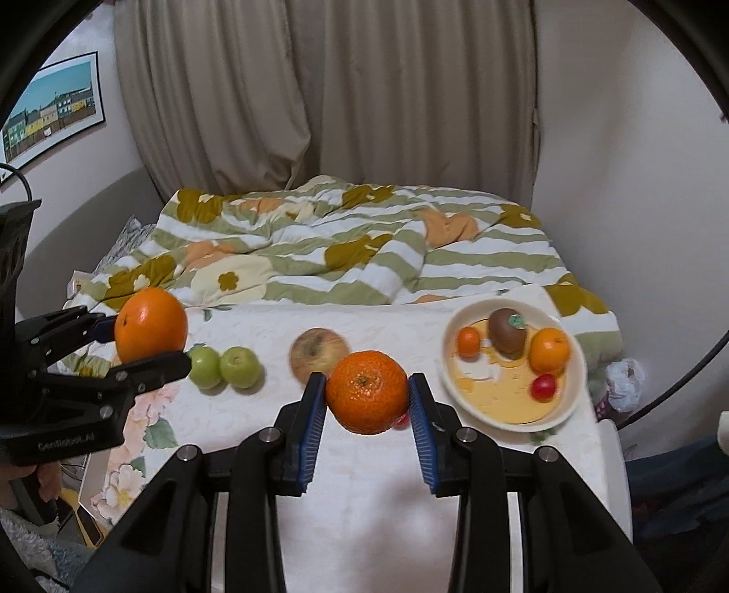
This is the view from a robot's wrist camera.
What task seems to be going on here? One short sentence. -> Grippers are picking up fruit, probably to sort it or put it in a bowl.
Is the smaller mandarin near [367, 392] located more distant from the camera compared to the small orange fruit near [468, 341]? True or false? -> false
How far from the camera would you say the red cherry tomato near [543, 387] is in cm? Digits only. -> 26.6
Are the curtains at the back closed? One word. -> Yes
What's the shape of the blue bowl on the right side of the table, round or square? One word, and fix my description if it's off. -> White
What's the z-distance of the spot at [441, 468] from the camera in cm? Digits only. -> 6.5
